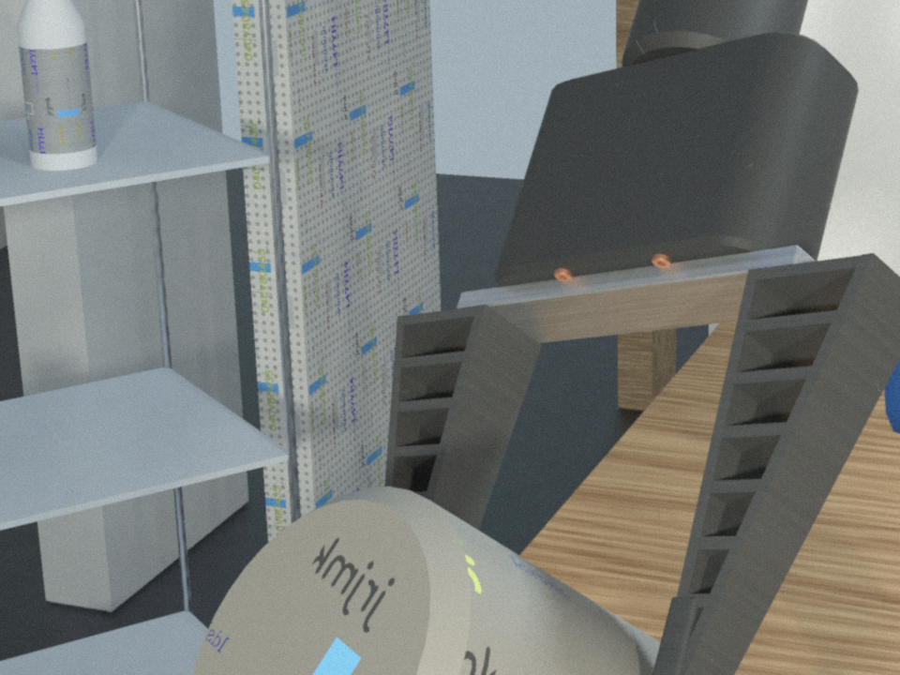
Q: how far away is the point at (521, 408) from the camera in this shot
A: It's roughly 366.5 cm from the lens.
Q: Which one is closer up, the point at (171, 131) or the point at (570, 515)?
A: the point at (570, 515)
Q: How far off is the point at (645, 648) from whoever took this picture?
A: The point at (645, 648) sits about 46.8 cm away.
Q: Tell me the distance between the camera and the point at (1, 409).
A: It's roughly 204.0 cm from the lens.
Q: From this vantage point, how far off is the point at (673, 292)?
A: It's 50.6 cm away.
